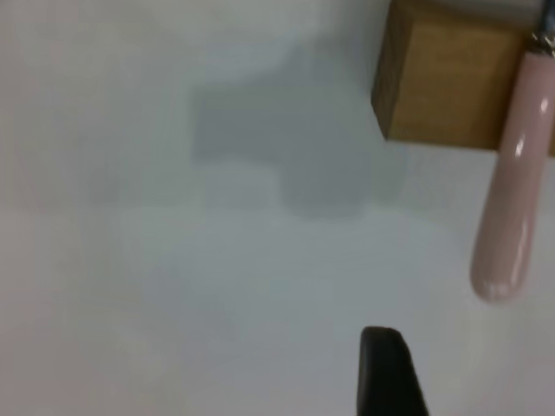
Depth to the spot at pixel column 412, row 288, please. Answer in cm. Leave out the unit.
21.3

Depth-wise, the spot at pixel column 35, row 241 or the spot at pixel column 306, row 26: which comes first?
spot at pixel column 306, row 26

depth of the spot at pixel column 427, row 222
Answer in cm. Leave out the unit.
20.1

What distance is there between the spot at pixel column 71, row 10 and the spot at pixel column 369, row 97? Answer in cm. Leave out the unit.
8.9

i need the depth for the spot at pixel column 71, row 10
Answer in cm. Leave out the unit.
17.1

